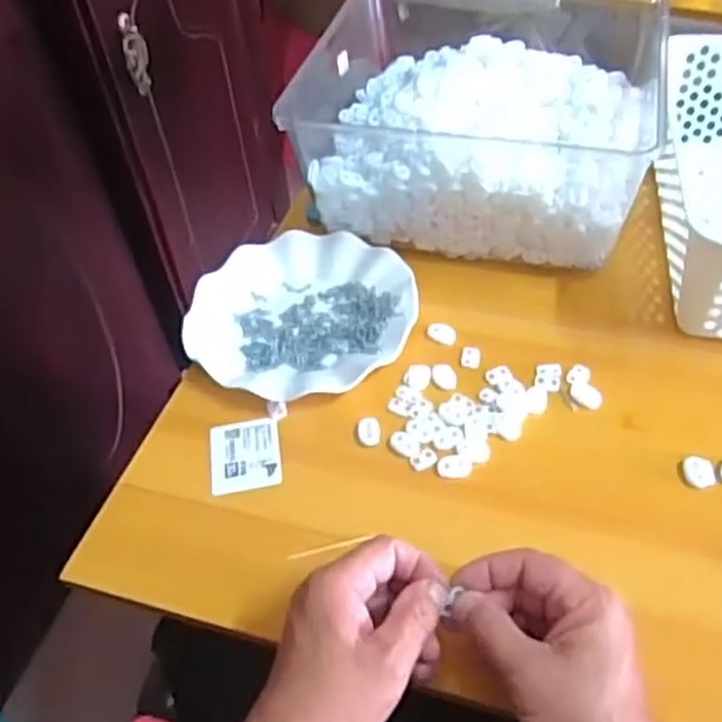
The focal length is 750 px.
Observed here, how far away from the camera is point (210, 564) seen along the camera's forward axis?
0.488 metres

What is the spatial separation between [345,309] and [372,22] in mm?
344

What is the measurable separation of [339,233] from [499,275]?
0.149 meters

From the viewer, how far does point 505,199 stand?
0.589 meters

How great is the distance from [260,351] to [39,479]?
457 mm

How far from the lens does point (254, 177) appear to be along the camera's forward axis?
3.873ft

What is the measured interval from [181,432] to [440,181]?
282mm

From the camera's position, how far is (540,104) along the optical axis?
25.21 inches

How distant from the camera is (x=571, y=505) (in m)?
0.500

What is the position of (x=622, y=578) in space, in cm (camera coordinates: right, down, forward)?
(16.4, 13.6, 47.2)

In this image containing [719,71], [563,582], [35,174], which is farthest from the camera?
[35,174]

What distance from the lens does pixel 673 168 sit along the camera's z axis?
727 millimetres

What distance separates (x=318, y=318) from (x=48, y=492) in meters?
0.500

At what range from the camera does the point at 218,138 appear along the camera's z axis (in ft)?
3.522

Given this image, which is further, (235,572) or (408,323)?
(408,323)

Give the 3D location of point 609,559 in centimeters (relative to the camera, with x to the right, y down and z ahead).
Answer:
(15.7, 12.5, 47.6)

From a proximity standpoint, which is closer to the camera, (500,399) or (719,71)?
(500,399)

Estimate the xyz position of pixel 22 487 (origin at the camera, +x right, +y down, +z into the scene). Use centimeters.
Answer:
(-39.2, 14.5, 89.3)

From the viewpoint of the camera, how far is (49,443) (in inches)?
36.43

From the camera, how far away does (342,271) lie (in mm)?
664

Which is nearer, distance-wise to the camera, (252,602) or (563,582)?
(563,582)

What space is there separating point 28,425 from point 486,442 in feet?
1.929

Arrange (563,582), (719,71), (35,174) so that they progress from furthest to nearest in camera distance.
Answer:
(35,174) > (719,71) > (563,582)
